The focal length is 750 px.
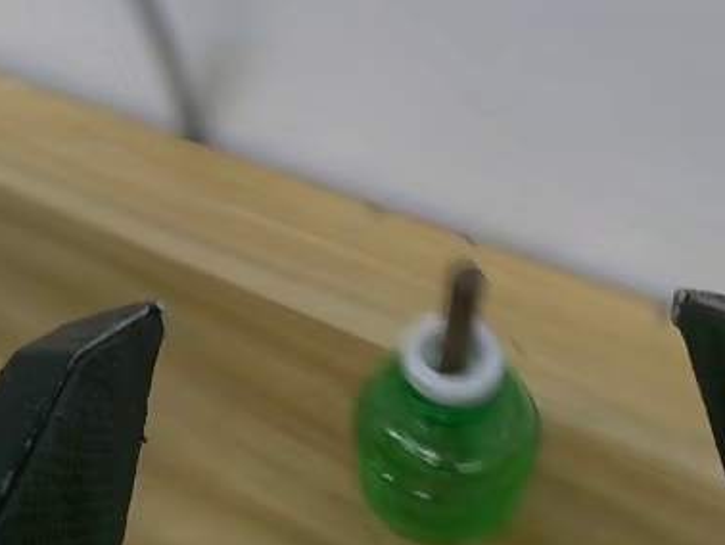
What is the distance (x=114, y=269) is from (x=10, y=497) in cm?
19.6

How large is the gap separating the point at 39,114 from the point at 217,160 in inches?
3.46

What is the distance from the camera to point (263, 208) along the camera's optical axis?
27.0 cm

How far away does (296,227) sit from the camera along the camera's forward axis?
263mm

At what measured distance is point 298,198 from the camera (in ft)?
0.898

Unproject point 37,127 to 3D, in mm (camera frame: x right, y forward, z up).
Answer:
(-134, 306, 60)

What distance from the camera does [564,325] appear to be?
0.760ft

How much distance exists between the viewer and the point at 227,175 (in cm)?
28.3

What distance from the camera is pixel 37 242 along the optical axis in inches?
10.15

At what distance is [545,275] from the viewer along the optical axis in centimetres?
24.8

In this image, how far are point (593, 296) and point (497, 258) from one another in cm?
3.4

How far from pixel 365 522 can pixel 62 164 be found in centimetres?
18.8

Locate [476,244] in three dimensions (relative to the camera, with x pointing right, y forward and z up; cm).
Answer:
(4.0, 26.4, 1.0)

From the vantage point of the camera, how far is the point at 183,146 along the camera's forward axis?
296 mm

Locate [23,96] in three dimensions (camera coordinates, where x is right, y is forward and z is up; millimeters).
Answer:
(-148, 322, 76)

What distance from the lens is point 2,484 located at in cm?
6.1

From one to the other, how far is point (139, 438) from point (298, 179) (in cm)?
19.8
